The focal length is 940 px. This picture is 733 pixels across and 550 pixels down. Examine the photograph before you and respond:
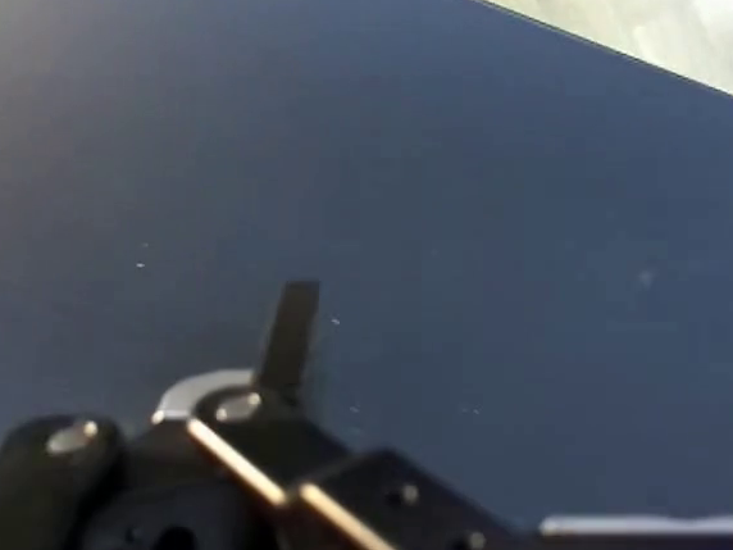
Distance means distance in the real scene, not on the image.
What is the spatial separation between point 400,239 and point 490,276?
6.1 cm

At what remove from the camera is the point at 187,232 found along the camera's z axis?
563 millimetres

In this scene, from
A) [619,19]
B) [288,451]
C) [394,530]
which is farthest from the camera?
[619,19]

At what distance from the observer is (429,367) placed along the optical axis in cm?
59.5

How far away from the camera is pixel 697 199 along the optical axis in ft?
1.857

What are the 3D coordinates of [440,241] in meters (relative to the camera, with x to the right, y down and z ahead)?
(0.045, -0.021, 0.568)

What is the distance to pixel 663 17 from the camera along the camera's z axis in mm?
1340

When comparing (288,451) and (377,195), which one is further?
(377,195)

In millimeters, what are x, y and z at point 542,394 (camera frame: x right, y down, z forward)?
(113, 76, 604)

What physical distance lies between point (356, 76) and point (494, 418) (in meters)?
0.236

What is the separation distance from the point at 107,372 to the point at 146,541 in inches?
19.49

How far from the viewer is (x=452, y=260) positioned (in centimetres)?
57.3

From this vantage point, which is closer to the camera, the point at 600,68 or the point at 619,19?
the point at 600,68

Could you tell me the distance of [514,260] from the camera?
1.883ft

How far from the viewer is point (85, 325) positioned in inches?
22.86

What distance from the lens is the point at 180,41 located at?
52.6 centimetres

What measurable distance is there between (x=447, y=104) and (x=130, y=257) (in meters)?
0.209

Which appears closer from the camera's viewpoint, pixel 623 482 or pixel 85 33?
pixel 85 33

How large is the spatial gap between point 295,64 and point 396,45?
0.059m

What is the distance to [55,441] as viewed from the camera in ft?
0.352

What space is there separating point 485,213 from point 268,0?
177 mm

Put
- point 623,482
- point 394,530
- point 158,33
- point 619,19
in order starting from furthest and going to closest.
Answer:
1. point 619,19
2. point 623,482
3. point 158,33
4. point 394,530

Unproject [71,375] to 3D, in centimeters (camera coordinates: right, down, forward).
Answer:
(-18.1, 6.1, 59.0)
